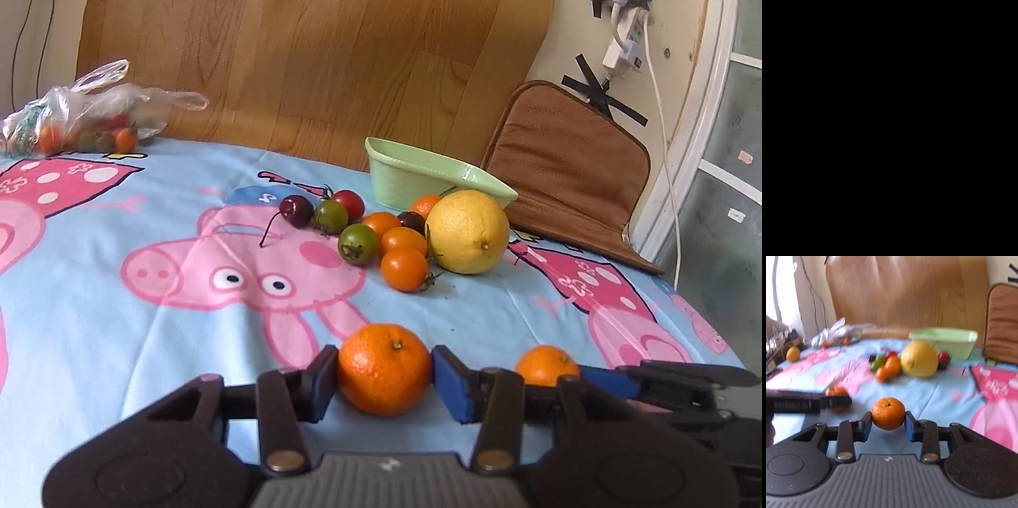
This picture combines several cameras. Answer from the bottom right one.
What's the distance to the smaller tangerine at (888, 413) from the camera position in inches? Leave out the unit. 5.1
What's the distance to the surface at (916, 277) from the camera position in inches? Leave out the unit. 16.1
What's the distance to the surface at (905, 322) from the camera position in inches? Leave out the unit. 21.6
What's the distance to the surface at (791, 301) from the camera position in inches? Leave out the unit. 25.7
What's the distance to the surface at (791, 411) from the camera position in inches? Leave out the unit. 4.3
